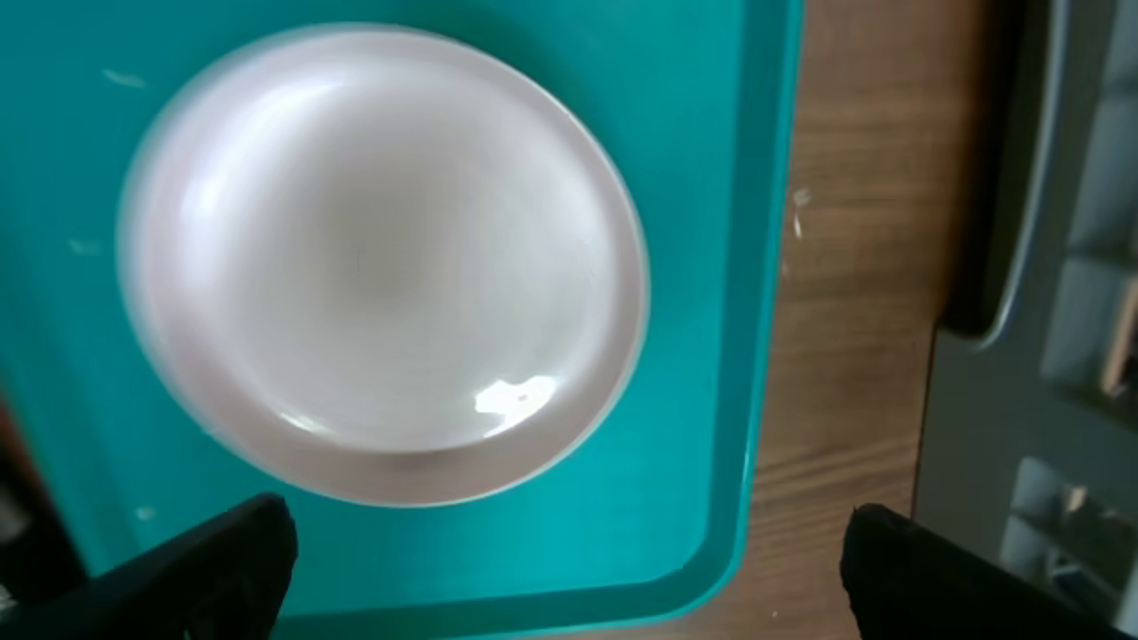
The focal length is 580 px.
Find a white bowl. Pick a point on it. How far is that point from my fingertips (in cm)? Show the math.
Where the fingertips would meet: at (564, 526), depth ≈ 9.5 cm
White bowl: at (384, 260), depth ≈ 22.3 cm
Forward = object depth - fingertip depth = 22.3 - 9.5 = 12.8 cm
Right of the fingertips ≈ -7.1 cm
Down from the fingertips ≈ -5.7 cm
Distance = sqrt(forward^2 + right^2 + down^2) = sqrt(12.8^2 + (-7.1)^2 + (-5.7)^2) = 15.7 cm
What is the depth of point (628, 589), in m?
0.306
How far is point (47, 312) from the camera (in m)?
0.223
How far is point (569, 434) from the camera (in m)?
0.254
